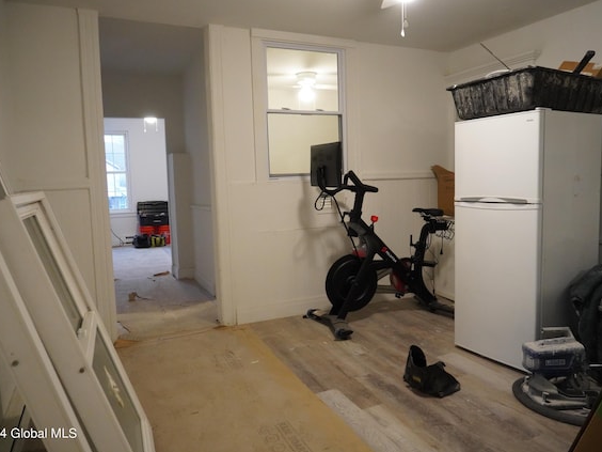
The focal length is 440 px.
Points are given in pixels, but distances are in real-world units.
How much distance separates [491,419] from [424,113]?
10.1 feet

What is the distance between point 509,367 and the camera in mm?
2711

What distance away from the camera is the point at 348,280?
3.72 metres

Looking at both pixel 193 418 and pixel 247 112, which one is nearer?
pixel 193 418

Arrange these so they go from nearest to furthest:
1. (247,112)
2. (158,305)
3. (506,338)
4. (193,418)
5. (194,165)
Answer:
(193,418)
(506,338)
(247,112)
(158,305)
(194,165)

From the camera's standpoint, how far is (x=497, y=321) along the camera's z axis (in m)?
2.76

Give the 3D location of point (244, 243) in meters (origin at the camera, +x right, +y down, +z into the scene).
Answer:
(-0.48, 0.15, 3.74)

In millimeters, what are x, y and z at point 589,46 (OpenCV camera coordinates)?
(2130, -1323, 3197)

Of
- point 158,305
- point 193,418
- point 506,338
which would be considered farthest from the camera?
point 158,305

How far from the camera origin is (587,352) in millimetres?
2474

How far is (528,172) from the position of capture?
8.35ft

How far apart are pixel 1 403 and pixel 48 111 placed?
2019 millimetres

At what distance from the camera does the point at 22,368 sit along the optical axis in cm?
115

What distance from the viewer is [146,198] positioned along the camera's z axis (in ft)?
31.0

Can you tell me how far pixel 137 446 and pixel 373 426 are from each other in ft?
3.53

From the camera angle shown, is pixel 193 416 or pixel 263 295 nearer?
pixel 193 416

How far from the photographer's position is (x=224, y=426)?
2189 millimetres

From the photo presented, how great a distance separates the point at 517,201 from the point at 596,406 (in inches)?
60.2

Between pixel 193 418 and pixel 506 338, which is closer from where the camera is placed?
pixel 193 418

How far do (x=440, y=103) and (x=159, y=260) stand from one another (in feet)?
16.3

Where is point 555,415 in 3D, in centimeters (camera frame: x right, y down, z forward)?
(125, 93, 213)

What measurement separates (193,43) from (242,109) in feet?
3.78

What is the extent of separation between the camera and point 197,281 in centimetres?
544
